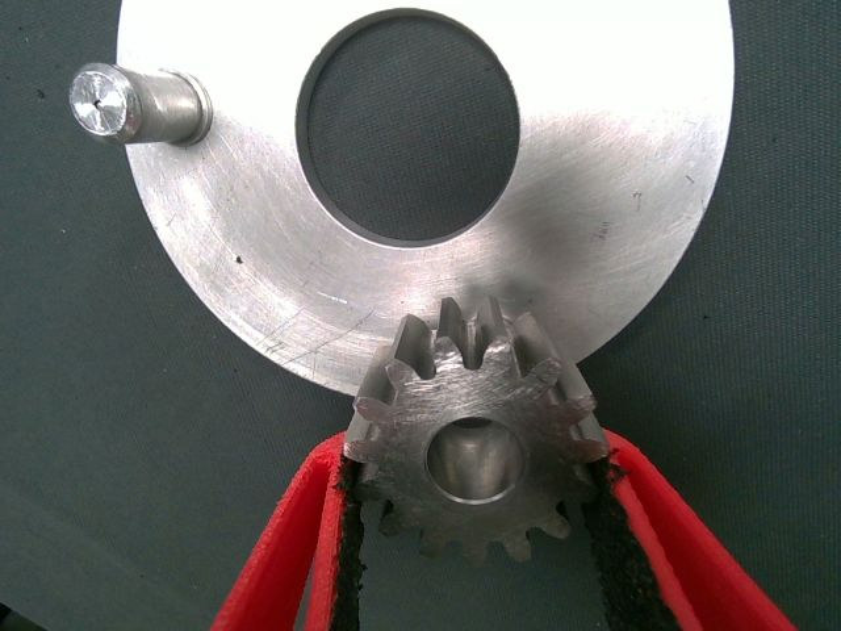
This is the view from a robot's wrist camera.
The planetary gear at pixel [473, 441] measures 1.6 inches across.
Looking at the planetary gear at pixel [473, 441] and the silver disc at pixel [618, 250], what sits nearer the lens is the planetary gear.
